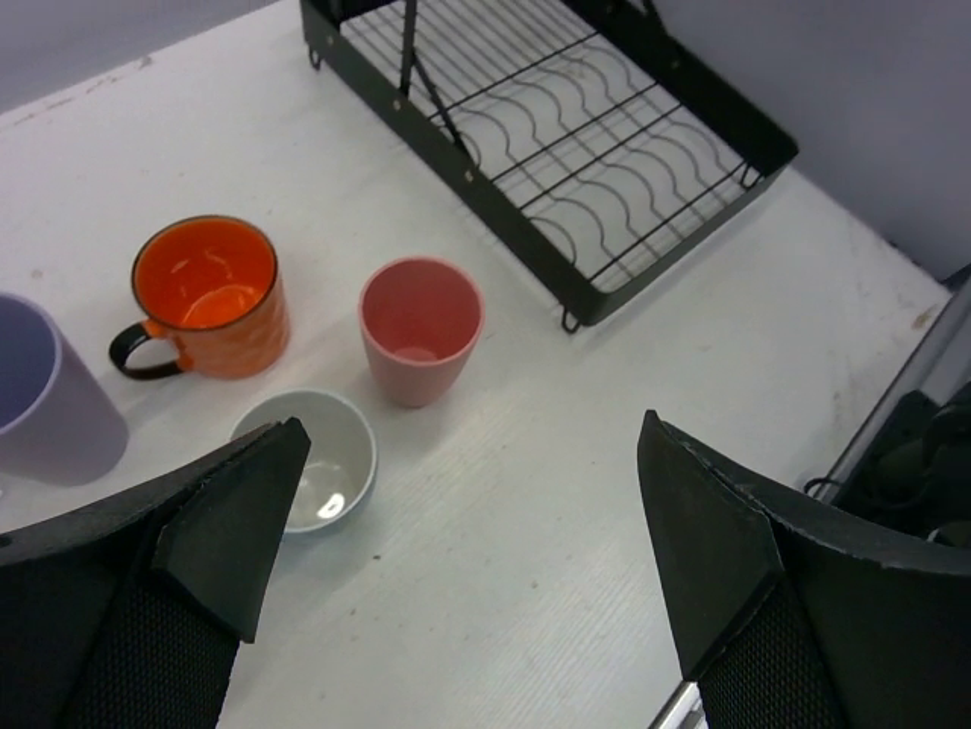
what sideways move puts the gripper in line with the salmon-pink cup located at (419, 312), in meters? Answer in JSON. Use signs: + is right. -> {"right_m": -0.045}
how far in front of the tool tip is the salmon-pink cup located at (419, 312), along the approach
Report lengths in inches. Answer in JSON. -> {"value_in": 9.3}
